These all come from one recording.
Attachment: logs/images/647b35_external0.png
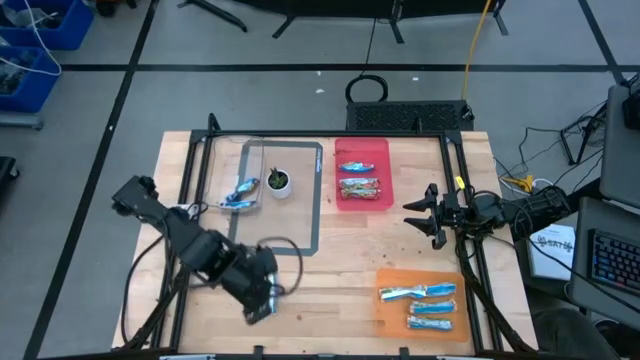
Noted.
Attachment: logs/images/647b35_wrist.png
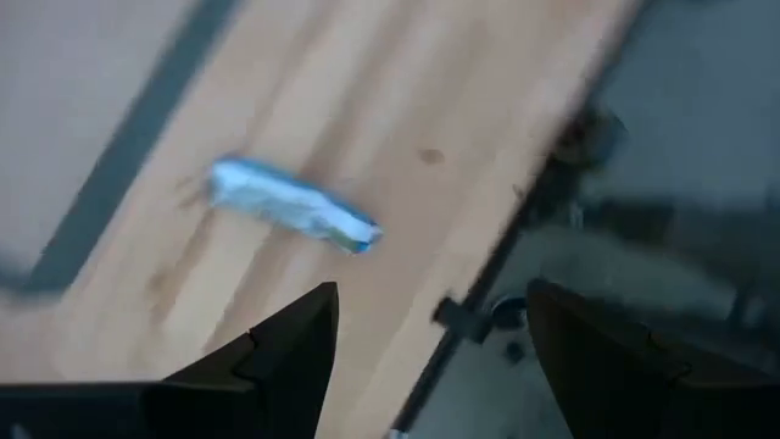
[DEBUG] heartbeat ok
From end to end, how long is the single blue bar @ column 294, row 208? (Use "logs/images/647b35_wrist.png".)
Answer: Best guess, 13.4 cm.
